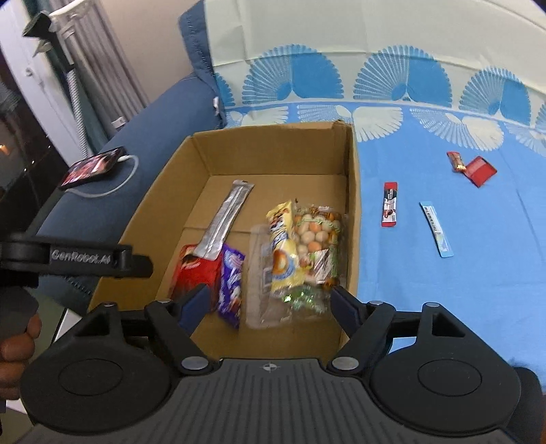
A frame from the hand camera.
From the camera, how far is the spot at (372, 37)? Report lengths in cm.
43.8 cm
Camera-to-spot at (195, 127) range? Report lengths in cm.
53.6 cm
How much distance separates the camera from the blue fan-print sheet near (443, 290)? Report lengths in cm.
27.4 cm
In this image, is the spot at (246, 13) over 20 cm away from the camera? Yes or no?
yes
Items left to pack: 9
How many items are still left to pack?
9 items
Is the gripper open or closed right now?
The gripper is open.
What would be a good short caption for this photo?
Cardboard box of snacks on a bed
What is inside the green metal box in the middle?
The box is brown cardboard; it holds packaged items.
